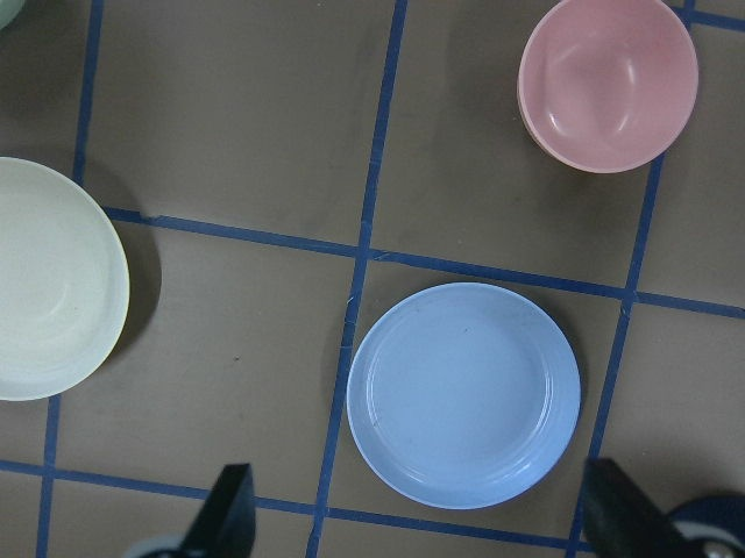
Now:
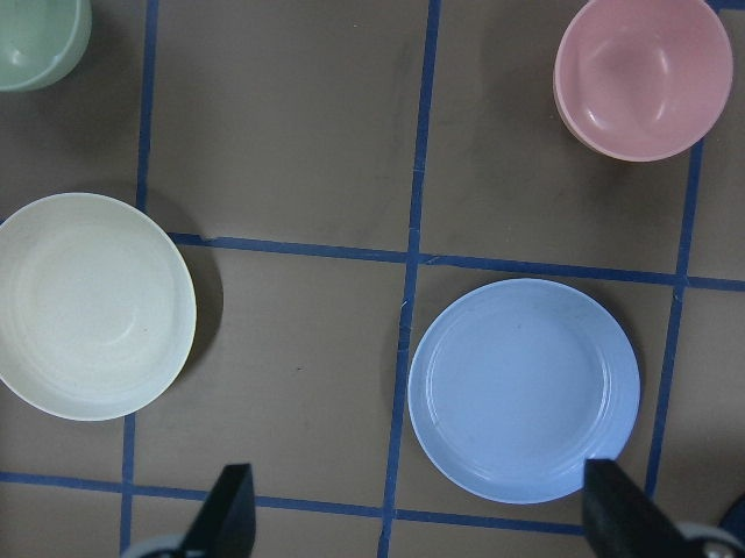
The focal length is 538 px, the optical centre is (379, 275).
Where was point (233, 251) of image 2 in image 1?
[174, 232]
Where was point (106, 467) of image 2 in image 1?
[27, 449]
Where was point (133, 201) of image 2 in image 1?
[69, 171]
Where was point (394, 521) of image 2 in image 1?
[325, 519]
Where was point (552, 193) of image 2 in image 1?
[509, 197]
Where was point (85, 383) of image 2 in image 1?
[8, 359]
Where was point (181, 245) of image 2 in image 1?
[118, 222]
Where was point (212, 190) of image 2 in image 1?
[156, 165]
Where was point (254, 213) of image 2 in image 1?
[199, 193]
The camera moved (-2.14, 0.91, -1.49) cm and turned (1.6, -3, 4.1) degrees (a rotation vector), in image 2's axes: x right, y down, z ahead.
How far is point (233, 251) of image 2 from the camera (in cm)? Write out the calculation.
Same point in image 1: (174, 232)
Lens distortion: small
Corrected for the turn = (174, 232) rotated by (-1.6, 3, -4.1) degrees = (204, 261)
Disparity in x = 204 - 233 = -29 px
Pixels from centre = 204 - 379 = -175 px
Depth = (focal length * move right - pixels from centre * move ahead) / disparity = (538 * (-2.14) - (-175) * (-1.49)) / (-29) = (-1151.32 - 260.75) / (-29) = -1412.07 / (-29) = 48.7 cm
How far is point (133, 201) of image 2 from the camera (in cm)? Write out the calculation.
Same point in image 1: (69, 171)
Lens distortion: small
Corrected for the turn = (69, 171) rotated by (-1.6, 3, -4.1) degrees = (101, 210)
Disparity in x = 101 - 133 = -32 px
Pixels from centre = 101 - 379 = -278 px
Depth = (focal length * move right - pixels from centre * move ahead) / disparity = (538 * (-2.14) - (-278) * (-1.49)) / (-32) = (-1151.32 - 414.22) / (-32) = -1565.54 / (-32) = 48.9 cm
